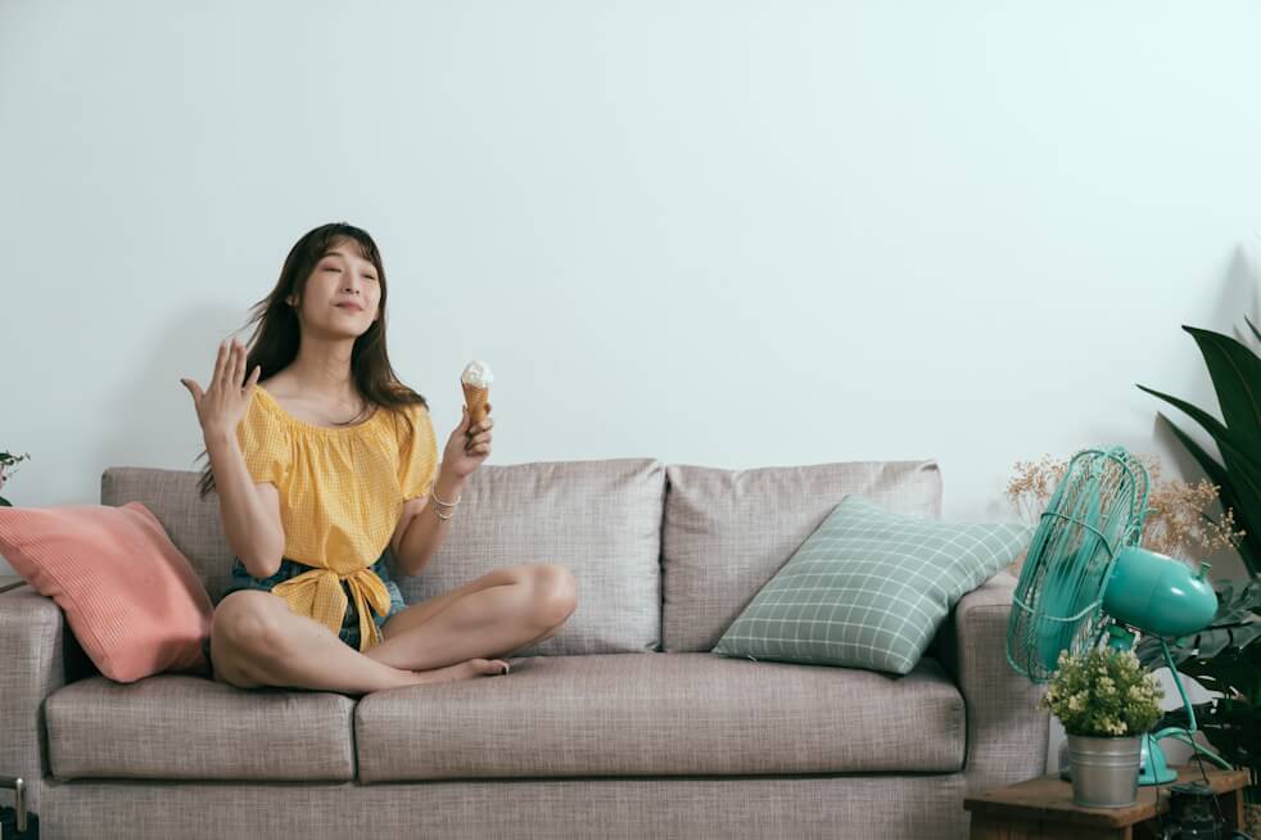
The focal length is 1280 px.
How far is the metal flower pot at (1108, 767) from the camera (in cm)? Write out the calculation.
Edges: (1104, 737), (1104, 809)
Physical size ≈ 11.4 cm
Size in pixels = 809 - 737 = 72 px
Depth = focal length * physical size / size in pixels = 1280 * 11.4 / 72 = 202.7 cm
